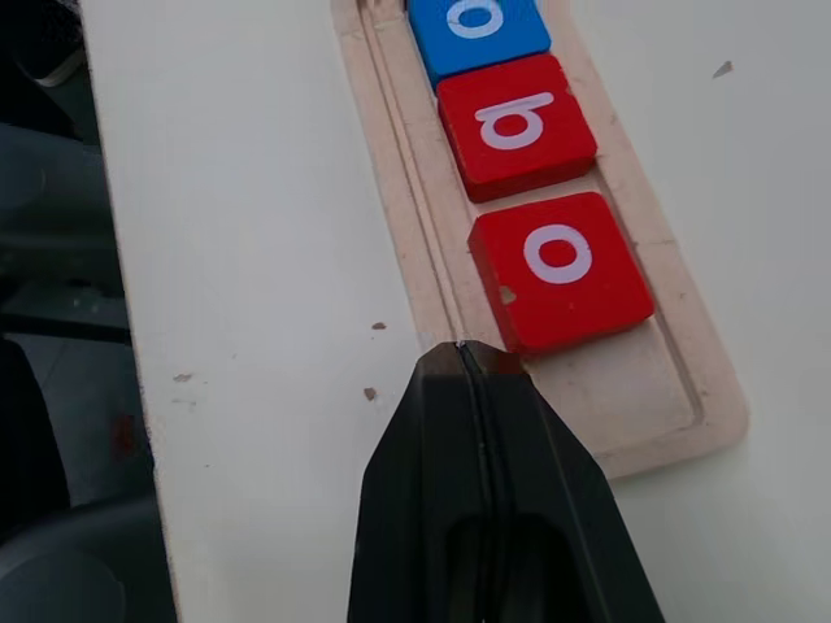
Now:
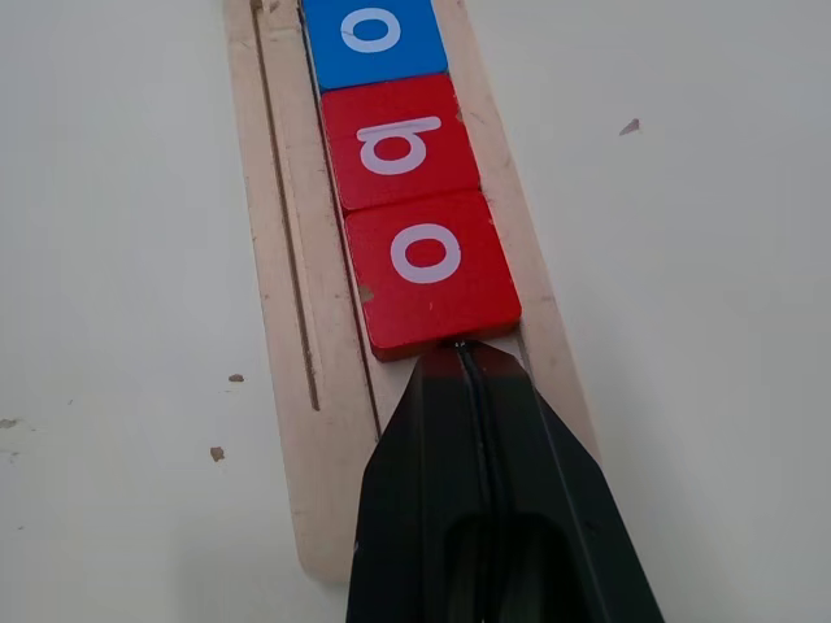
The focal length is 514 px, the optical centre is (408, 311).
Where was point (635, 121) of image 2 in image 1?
[727, 63]
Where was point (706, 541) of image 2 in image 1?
out of view
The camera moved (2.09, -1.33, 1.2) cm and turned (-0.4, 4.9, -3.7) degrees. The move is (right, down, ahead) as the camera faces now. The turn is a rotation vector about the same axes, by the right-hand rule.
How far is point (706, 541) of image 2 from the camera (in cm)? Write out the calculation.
Same point in image 1: out of view, so can't triangulate
Depth ~ 11.0 cm
